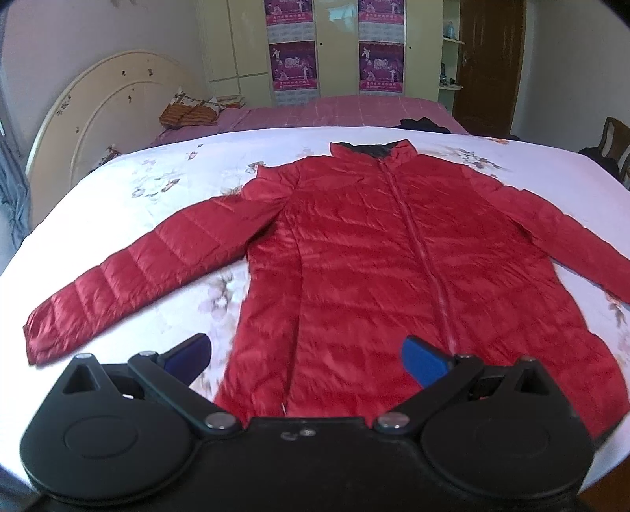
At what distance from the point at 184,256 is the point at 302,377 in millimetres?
227

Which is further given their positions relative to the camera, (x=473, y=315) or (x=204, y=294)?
(x=204, y=294)

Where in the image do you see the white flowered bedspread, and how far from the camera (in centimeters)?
(165, 166), 61.4 centimeters

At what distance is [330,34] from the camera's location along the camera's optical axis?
1826 millimetres

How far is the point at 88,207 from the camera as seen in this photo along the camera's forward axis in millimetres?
525

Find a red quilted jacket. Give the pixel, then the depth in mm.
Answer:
(374, 268), 329 mm

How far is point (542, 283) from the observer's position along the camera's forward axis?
0.296 m

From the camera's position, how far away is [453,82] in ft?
7.677

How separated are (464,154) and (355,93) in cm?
201.4

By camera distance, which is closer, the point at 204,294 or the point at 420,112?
the point at 204,294

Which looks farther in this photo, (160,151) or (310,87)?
(310,87)

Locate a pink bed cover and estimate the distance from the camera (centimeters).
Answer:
(354, 112), 157.2 centimeters

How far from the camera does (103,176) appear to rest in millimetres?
633

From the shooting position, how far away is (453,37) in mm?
1950

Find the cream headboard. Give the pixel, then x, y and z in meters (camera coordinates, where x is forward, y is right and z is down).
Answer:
[99,118], at (0.940, -0.984, -0.682)

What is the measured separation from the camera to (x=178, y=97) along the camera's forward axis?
1.569 m

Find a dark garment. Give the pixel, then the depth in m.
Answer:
(421, 124), 1.197 m

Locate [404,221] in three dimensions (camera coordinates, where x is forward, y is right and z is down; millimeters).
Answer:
(398, 128, -64)

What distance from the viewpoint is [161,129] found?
4.858 ft

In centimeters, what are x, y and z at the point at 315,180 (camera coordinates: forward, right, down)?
(47.7, 0.3, -14.5)

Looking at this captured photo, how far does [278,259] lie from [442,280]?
7.63 inches

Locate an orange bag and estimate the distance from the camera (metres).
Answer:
[189, 114], 1.553 metres

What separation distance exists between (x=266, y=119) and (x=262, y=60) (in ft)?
2.870
